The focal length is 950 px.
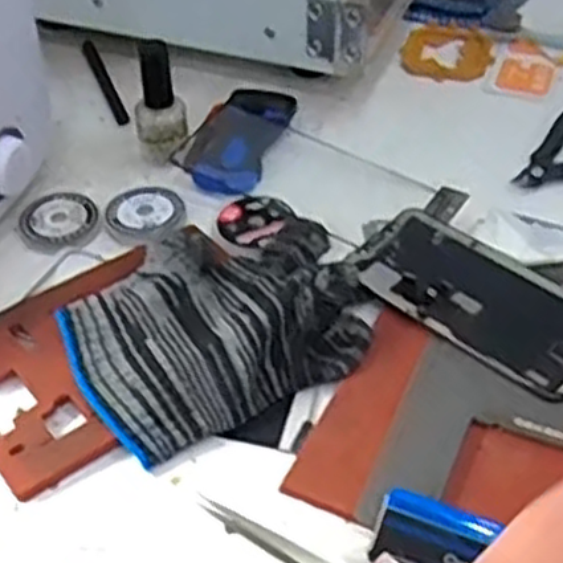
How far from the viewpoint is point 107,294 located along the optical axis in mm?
494

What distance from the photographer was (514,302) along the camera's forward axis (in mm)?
500

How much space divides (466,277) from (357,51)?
18.4 cm

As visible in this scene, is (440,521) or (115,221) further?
(115,221)

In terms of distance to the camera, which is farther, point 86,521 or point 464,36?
point 464,36

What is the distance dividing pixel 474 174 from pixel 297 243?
127 mm

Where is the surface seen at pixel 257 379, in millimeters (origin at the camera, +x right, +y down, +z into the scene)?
(-12, 48, 461)

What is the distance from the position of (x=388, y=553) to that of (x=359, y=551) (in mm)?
13

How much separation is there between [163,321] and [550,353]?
0.191m

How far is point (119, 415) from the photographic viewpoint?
1.454 feet

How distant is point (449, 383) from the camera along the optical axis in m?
0.466

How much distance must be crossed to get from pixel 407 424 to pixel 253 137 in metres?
0.236

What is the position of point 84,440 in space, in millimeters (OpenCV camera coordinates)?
(-95, 77, 450)

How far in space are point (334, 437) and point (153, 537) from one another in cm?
9.8

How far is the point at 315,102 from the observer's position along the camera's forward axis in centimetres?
64.4

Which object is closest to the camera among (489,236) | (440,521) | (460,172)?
(440,521)

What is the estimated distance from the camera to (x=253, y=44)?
2.103ft

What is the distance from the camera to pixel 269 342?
463mm

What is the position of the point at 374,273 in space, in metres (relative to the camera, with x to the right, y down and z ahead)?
(0.050, -0.004, 0.515)

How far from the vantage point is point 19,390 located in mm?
469

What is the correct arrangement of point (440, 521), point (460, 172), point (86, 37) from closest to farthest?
1. point (440, 521)
2. point (460, 172)
3. point (86, 37)

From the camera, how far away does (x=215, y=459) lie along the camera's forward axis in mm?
444

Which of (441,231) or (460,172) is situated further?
(460,172)
